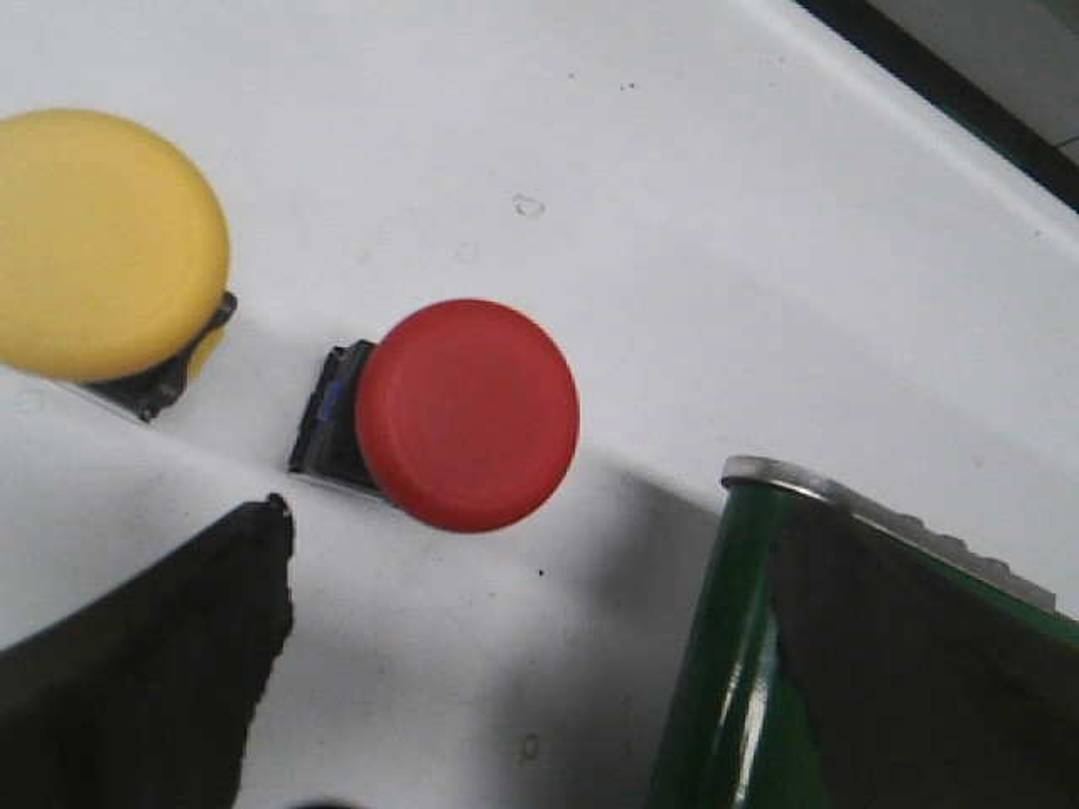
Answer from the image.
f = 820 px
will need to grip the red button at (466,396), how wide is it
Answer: approx. 3.8 cm
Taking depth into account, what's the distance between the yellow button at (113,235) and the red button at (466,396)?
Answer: approx. 5.7 cm
